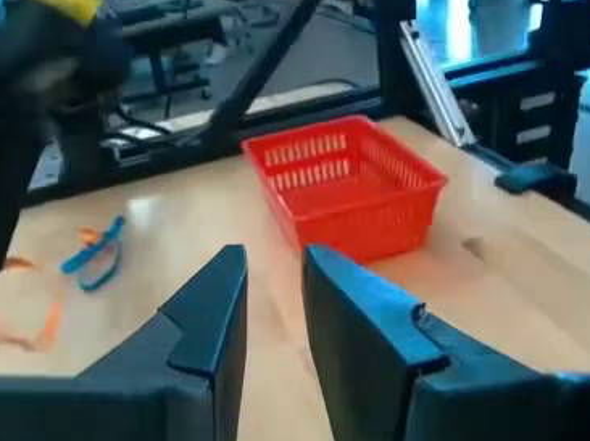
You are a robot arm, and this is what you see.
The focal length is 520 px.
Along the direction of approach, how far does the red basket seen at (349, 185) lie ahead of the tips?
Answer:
34 centimetres forward.
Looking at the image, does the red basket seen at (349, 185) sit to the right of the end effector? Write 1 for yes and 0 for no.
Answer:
1
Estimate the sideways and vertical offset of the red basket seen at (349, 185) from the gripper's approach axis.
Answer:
10 centimetres right / 11 centimetres down.
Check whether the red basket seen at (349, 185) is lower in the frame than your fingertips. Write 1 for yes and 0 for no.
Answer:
0.
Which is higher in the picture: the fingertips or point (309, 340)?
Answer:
The fingertips.
